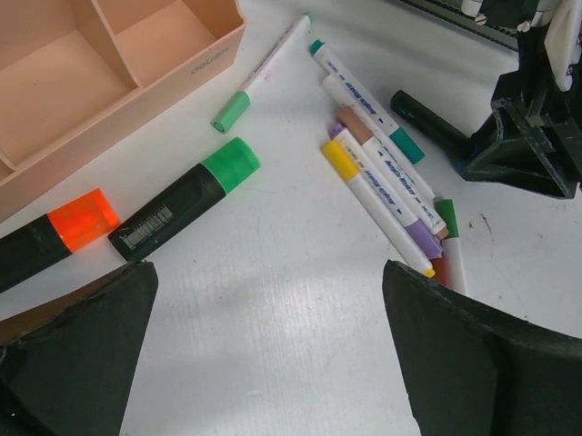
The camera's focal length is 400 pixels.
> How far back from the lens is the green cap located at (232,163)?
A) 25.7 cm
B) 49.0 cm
A)
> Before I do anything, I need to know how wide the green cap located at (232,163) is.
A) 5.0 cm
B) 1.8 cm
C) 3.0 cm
C)
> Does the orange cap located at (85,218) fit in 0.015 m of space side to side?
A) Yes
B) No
B)
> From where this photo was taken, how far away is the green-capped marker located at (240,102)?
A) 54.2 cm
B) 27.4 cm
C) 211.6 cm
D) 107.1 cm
B)
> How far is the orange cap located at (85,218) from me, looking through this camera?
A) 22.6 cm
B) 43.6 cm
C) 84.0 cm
A)
